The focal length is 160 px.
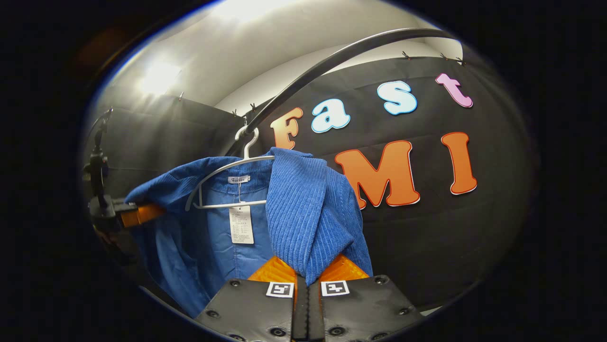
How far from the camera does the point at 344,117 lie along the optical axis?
817 mm

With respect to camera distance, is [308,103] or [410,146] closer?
[410,146]

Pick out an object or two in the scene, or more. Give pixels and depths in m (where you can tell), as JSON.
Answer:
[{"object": "hanger", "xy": [223, 168]}, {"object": "jacket", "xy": [304, 209]}, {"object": "rail", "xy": [327, 60], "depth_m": 0.142}]

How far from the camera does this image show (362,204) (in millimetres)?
668

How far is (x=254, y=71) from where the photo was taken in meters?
1.99

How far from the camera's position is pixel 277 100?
0.23 meters

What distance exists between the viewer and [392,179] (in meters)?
0.60

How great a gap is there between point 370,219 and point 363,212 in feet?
0.18

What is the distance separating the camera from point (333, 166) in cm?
79.0

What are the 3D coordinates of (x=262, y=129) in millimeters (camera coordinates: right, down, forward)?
(-383, -455, 1267)

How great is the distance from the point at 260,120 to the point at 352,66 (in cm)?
113.2

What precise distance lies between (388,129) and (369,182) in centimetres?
31.9

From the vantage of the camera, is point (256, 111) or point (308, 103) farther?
point (256, 111)

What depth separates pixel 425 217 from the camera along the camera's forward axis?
48.3 cm

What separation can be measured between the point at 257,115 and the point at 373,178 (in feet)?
1.91

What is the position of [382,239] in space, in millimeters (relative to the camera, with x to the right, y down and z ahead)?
(358, 337, 576)

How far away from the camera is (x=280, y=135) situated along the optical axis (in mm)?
1100

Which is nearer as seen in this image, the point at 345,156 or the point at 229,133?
the point at 345,156
